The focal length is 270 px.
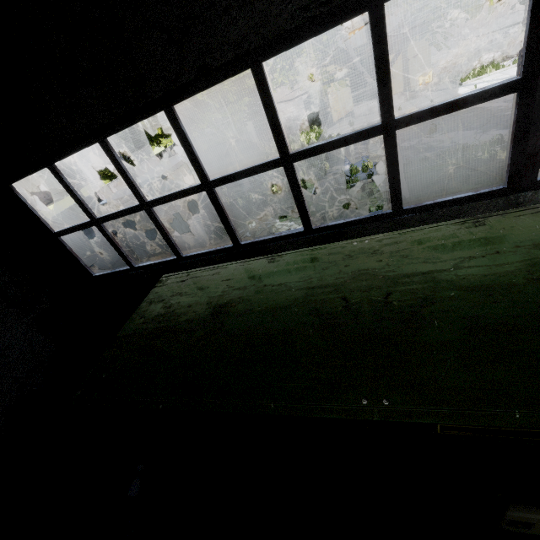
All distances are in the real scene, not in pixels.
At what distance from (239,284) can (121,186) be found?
41.5 feet

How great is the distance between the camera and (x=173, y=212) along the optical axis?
35.4 ft

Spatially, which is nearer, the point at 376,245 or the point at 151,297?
the point at 376,245

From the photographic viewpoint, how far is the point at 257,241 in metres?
4.69

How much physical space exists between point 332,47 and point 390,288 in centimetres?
758

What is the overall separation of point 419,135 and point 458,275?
14566 millimetres

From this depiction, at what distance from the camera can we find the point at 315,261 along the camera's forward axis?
3100 millimetres

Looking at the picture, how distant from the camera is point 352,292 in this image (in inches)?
99.0

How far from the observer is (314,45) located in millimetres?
7258

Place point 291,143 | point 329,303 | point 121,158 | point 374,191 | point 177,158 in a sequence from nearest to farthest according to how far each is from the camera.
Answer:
point 329,303, point 121,158, point 374,191, point 177,158, point 291,143

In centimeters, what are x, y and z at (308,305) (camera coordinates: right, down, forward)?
(37, 34, 259)

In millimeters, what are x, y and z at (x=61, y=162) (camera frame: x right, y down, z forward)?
(-10568, -5444, 13664)

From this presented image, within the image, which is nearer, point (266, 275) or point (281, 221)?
point (266, 275)

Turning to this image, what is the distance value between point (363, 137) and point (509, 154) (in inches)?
67.2

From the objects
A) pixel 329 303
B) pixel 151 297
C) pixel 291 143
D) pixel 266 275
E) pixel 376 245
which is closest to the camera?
pixel 329 303

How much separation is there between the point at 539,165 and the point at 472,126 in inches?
473

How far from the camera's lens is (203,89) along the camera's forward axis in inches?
133

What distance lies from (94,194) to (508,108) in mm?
18907

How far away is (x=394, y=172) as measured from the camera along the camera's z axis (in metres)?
3.54

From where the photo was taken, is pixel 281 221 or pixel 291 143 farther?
pixel 291 143

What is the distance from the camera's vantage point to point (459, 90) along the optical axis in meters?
17.2

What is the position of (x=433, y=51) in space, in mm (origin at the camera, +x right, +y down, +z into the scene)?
(11584, -15475, 19156)

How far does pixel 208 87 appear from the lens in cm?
335
